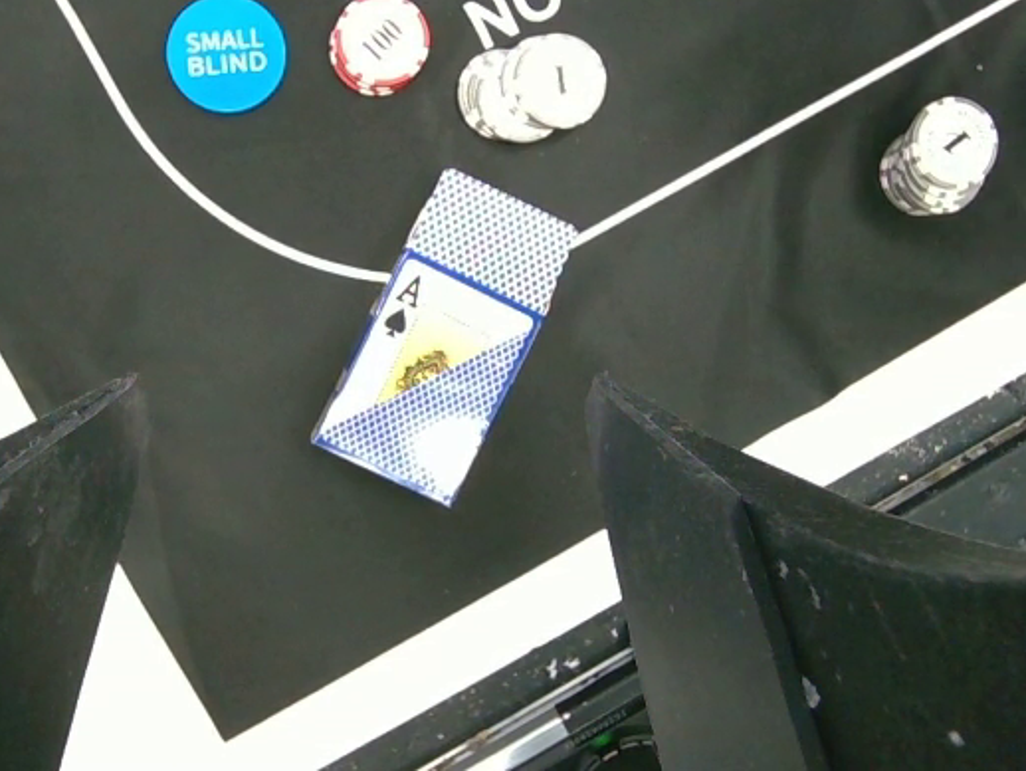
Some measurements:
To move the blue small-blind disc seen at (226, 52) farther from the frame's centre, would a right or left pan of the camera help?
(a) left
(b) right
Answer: (b)
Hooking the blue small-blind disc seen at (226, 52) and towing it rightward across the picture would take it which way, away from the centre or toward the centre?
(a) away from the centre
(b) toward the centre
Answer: (b)
